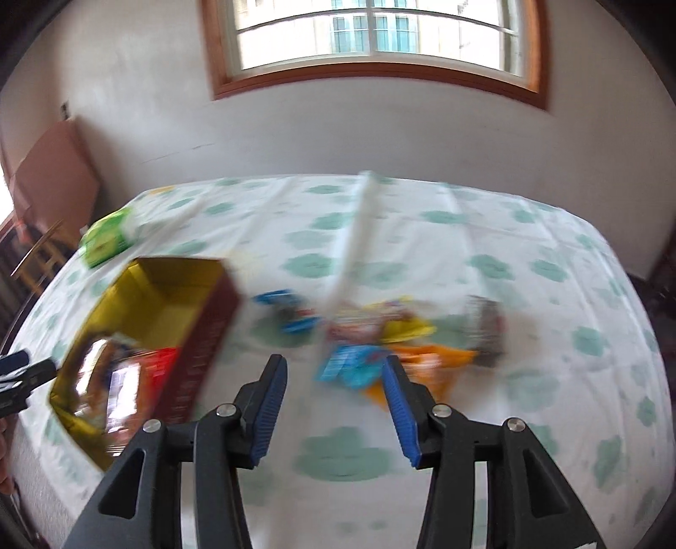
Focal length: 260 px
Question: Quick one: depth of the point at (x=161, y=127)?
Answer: ~1078 millimetres

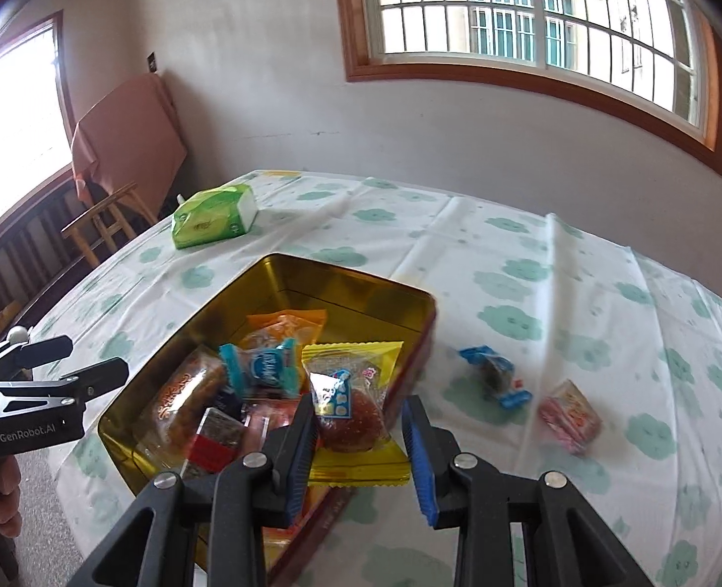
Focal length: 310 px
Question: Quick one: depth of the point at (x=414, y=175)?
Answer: ~1205 millimetres

